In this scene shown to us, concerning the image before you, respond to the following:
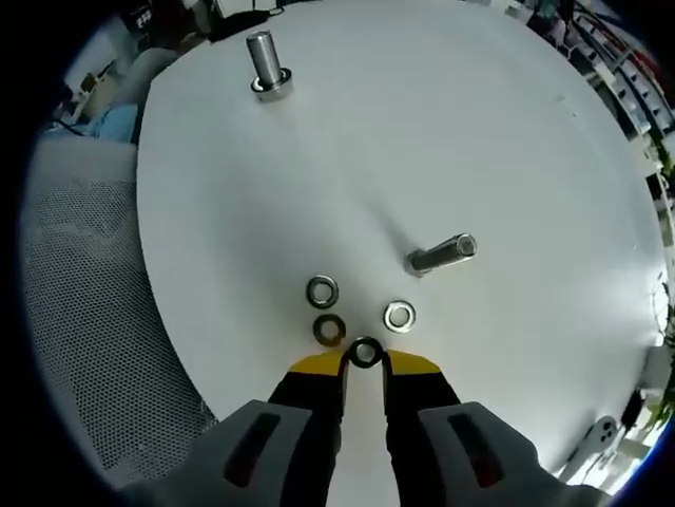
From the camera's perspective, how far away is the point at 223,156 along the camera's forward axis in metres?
0.138

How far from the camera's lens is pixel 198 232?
5.06 inches

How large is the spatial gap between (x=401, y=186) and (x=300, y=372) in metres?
0.119

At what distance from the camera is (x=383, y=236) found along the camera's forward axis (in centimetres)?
13.0

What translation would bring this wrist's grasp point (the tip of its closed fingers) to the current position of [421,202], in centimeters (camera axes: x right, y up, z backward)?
(3.1, 8.8, -0.6)

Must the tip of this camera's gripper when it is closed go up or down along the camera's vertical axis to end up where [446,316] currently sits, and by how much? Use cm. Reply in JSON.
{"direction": "up", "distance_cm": 1.8}

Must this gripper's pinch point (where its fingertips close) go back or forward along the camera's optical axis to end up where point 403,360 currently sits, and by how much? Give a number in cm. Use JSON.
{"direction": "back", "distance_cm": 3.7}

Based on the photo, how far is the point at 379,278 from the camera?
0.126m

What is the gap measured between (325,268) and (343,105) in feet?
0.413

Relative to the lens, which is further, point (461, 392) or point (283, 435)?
point (461, 392)

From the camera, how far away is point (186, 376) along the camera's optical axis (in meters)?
0.113

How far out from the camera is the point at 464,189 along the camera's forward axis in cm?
13.6

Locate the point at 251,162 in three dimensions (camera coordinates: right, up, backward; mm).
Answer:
(-73, 65, -137)

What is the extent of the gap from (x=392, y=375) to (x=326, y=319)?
53 mm

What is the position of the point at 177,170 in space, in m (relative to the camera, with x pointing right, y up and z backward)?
(-0.152, 0.071, -0.137)

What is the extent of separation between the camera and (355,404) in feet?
0.374

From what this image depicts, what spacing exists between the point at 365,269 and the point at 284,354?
0.070 m

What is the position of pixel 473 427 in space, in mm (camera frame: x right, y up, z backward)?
(36, -52, -45)

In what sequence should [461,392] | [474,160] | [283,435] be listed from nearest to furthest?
[283,435] < [461,392] < [474,160]

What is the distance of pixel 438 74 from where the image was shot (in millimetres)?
158

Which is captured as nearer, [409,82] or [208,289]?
[208,289]

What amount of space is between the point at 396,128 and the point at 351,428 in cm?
20.8

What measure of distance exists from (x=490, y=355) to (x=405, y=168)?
0.458 ft

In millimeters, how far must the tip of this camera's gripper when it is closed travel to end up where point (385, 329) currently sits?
15

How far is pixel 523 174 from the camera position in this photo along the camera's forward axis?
0.141 metres

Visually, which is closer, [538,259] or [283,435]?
[283,435]

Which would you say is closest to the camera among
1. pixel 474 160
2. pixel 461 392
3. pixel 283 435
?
pixel 283 435
